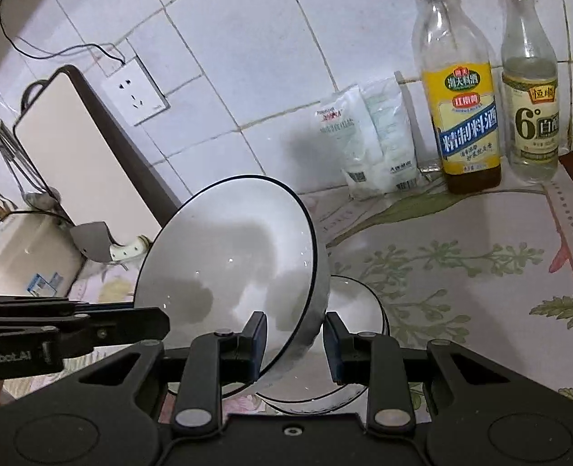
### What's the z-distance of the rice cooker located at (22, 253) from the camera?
547 mm

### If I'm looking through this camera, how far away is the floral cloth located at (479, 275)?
289 mm

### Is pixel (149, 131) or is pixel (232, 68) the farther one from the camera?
pixel (149, 131)

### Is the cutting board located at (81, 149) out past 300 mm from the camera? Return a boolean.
true

